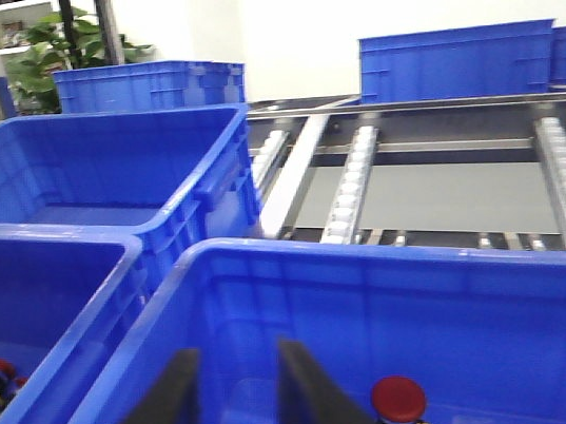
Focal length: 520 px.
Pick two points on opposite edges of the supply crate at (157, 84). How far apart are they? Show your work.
Real size ≈ 62.2 cm
Opposite edges: (58, 93), (242, 78)
Size in the image = √((242 − 58)² + (93 − 78)²) = 185 px
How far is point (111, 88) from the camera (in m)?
1.532
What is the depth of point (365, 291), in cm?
39.4
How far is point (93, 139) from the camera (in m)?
0.800
